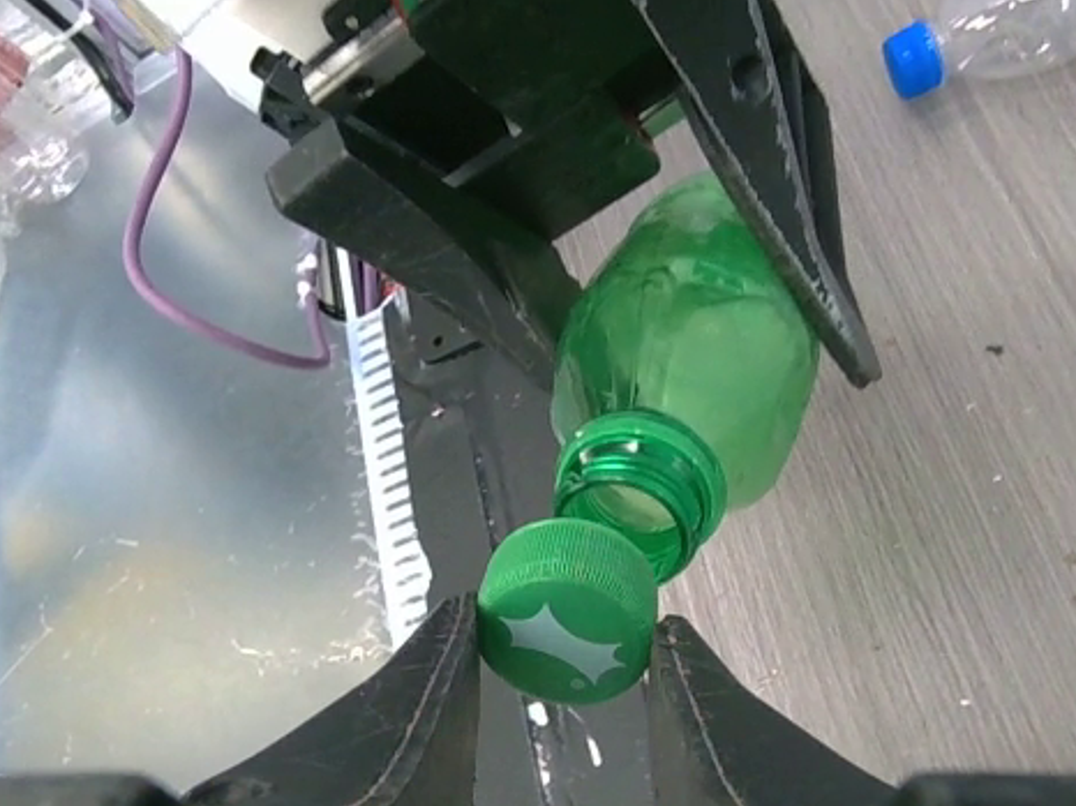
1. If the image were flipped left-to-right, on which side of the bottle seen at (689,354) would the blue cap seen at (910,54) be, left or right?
Left
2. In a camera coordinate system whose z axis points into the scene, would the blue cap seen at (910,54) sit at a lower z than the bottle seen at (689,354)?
No
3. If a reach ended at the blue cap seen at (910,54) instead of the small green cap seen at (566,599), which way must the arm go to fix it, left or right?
Left
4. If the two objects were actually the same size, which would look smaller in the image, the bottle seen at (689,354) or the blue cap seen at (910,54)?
The blue cap
